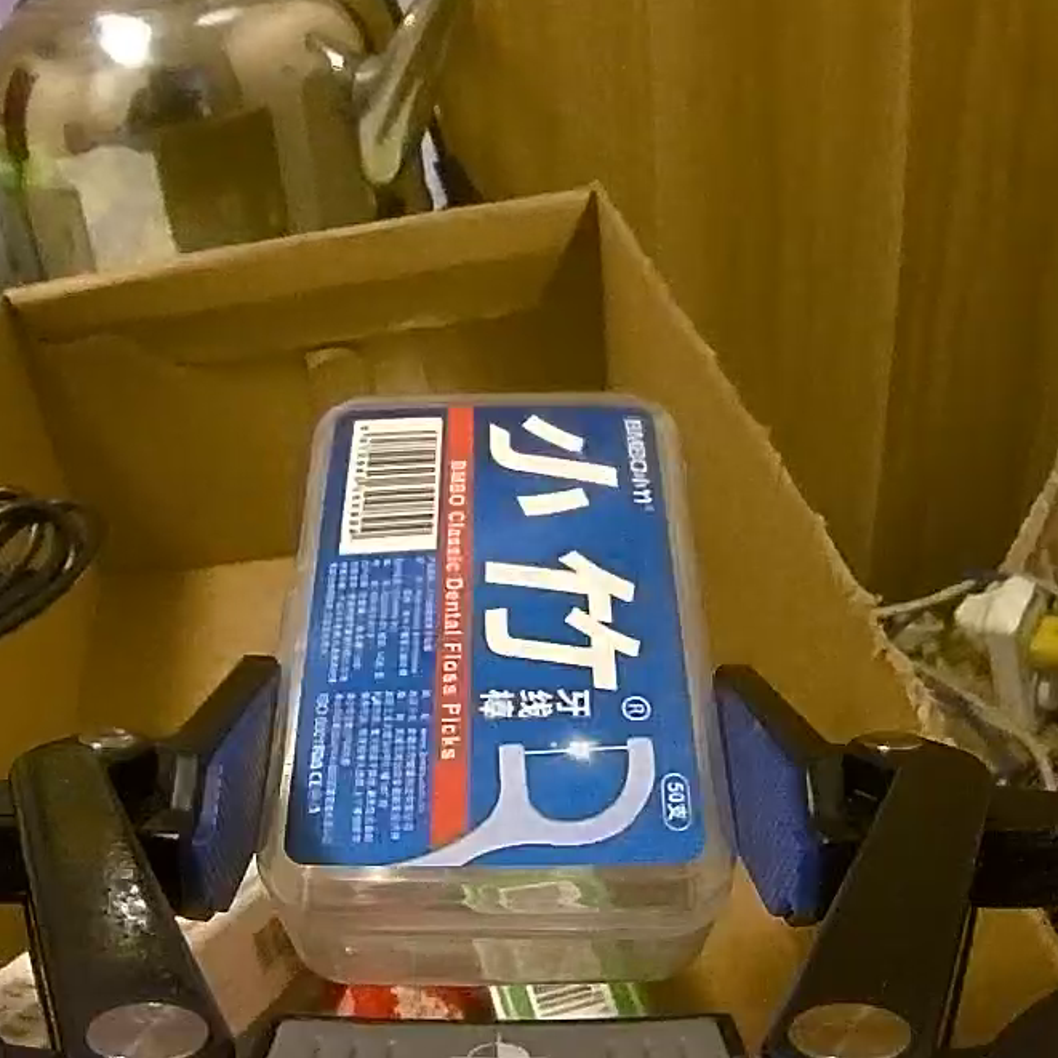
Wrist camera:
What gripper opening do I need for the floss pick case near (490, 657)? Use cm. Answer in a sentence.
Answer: The breadth of the floss pick case near (490, 657) is about 4.9 centimetres.
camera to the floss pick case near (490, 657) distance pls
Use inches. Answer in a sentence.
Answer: The floss pick case near (490, 657) has a depth from the camera of 5.3 inches.
